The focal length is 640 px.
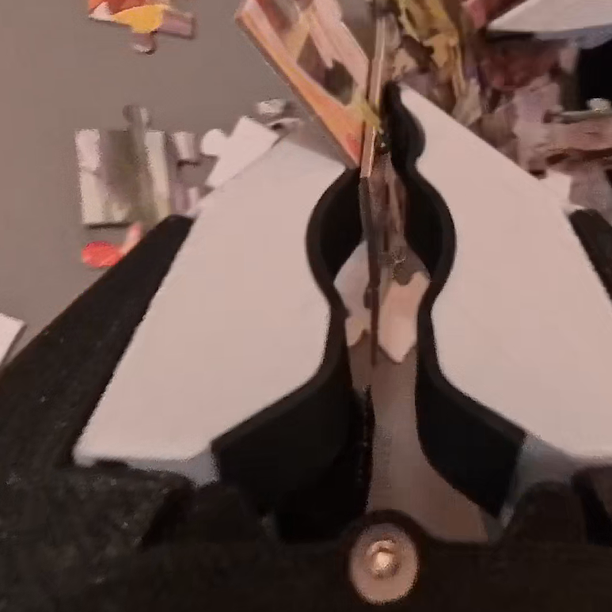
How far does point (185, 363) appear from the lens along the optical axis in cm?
7.9

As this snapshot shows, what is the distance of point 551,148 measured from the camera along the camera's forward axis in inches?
9.52

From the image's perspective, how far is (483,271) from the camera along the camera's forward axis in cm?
8.4

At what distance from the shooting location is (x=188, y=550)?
0.06 meters

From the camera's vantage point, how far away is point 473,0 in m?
0.15

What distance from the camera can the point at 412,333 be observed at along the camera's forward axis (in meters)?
0.21

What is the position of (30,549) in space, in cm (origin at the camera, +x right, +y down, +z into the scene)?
(-2.3, 2.0, 6.7)

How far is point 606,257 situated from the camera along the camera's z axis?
8.4cm

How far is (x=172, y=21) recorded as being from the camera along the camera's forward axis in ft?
0.70

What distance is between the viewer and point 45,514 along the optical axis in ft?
0.23
